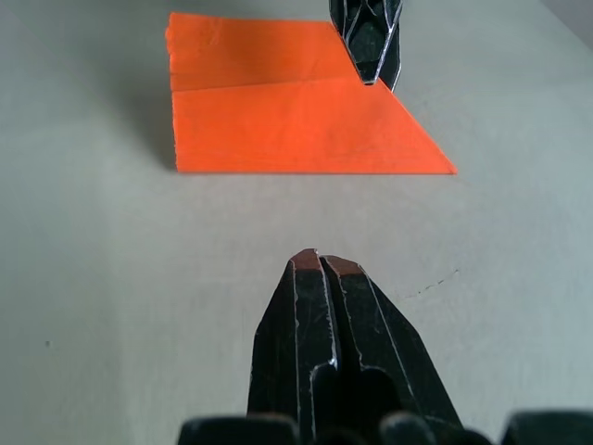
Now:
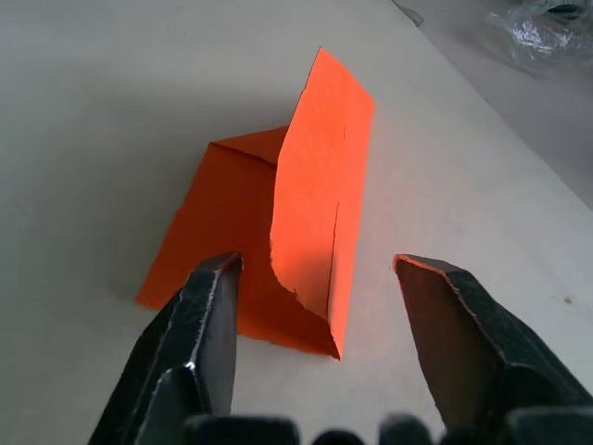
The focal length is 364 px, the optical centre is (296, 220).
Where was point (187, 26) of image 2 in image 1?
out of view
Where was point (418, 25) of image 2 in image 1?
out of view
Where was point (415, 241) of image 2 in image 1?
[493, 112]
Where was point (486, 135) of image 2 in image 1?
[560, 52]
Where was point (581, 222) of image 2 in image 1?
out of view
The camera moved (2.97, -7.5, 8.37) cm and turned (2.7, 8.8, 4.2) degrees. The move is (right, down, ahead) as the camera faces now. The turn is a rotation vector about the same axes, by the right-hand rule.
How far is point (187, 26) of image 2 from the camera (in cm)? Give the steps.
Same point in image 1: out of view, so can't triangulate
Depth by eye ≈ 22.0 cm
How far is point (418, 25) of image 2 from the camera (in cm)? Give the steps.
Same point in image 1: out of view, so can't triangulate
Depth by eye ≈ 26.4 cm
